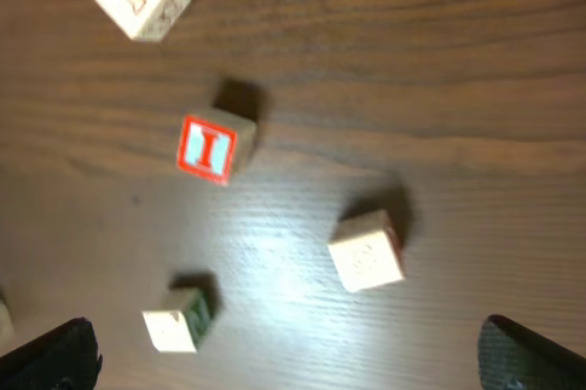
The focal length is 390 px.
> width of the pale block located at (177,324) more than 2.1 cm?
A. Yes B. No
A
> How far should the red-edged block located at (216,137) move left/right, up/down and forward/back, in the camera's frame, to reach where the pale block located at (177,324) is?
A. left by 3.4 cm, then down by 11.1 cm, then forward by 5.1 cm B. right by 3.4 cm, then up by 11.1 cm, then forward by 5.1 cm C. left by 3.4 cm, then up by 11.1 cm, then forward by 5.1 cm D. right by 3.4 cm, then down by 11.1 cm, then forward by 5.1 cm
A
